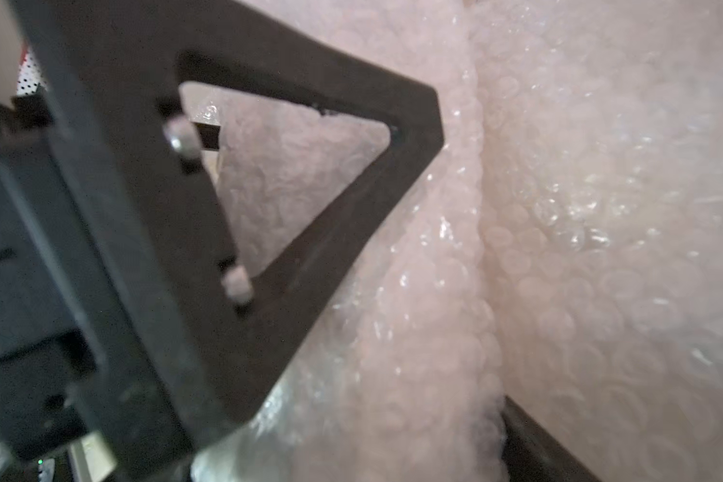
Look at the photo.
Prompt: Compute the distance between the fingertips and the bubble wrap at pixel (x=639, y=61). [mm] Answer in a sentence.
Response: The separation between the fingertips and the bubble wrap at pixel (x=639, y=61) measures 147 millimeters.

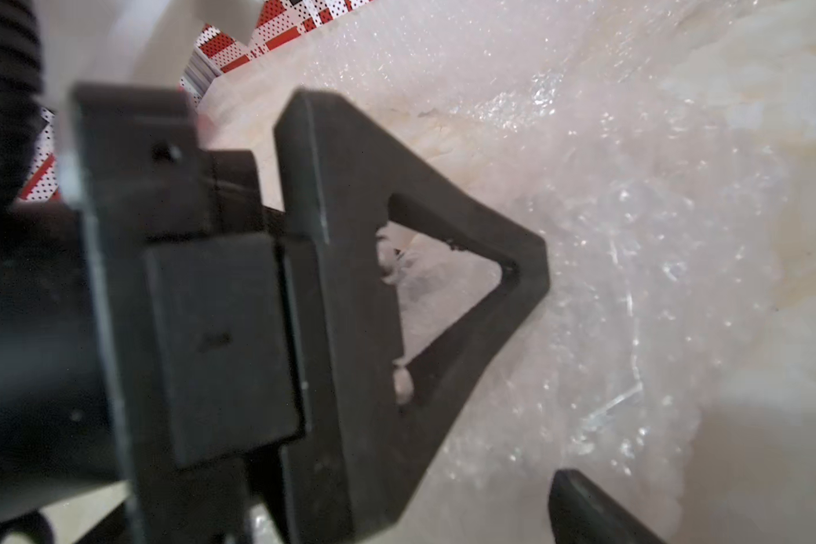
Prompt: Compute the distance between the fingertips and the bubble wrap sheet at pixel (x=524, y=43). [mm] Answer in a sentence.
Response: The separation between the fingertips and the bubble wrap sheet measures 311 millimeters.

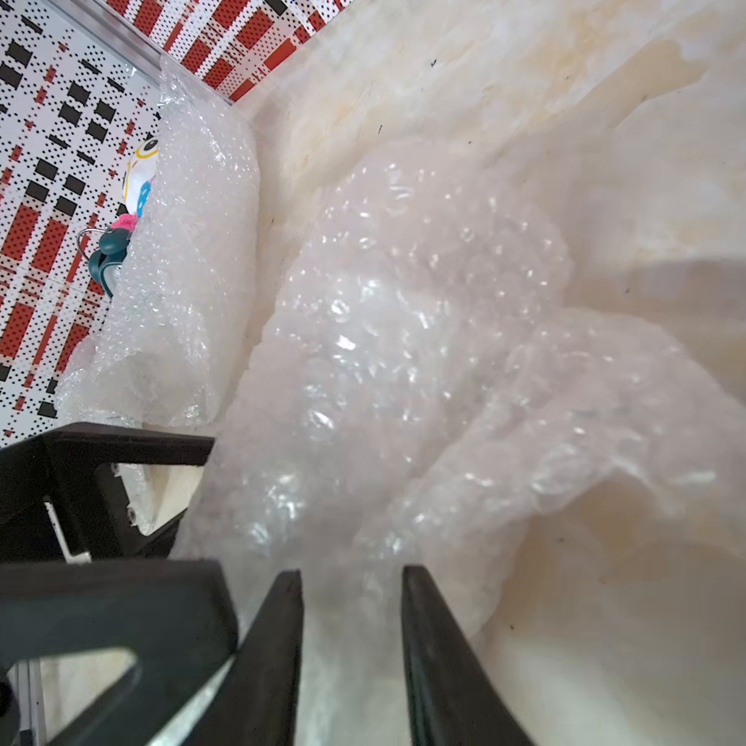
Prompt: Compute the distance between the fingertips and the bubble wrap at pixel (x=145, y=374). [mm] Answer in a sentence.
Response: The separation between the fingertips and the bubble wrap at pixel (x=145, y=374) measures 248 millimeters.

